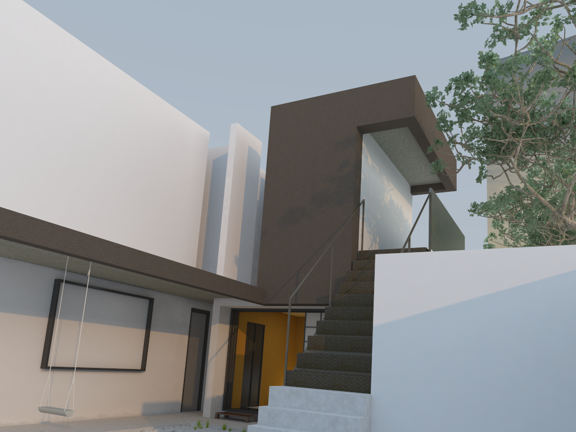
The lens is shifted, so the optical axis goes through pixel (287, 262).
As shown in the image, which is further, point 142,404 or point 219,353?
point 219,353

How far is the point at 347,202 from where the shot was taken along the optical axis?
822 cm

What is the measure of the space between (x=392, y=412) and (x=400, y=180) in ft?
22.0

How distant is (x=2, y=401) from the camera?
6521 mm

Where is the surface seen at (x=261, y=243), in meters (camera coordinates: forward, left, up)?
(8.87, 0.48, 0.35)

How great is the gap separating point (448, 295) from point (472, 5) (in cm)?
284

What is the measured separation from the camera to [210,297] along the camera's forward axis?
940 centimetres

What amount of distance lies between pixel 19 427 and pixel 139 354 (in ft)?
7.92

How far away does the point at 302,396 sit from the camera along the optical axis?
540 cm

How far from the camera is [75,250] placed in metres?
5.30

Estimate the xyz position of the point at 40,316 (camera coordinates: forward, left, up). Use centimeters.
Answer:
(705, 351, -77)

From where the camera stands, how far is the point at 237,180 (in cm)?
1007

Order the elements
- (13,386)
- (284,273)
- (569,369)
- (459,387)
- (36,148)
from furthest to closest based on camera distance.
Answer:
(284,273) → (36,148) → (13,386) → (459,387) → (569,369)

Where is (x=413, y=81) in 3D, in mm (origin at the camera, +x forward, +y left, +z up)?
(8094, -2049, 2961)

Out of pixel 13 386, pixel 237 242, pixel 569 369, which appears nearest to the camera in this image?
pixel 569 369

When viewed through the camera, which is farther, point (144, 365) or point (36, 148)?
point (144, 365)

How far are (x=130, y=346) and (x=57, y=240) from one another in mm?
3755

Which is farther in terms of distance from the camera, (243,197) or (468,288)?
(243,197)

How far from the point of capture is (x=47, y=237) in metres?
5.01

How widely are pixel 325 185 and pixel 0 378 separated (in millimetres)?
5609

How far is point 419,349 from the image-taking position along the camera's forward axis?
16.6ft

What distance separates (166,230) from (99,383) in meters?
3.01

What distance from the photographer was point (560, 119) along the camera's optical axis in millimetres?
6978
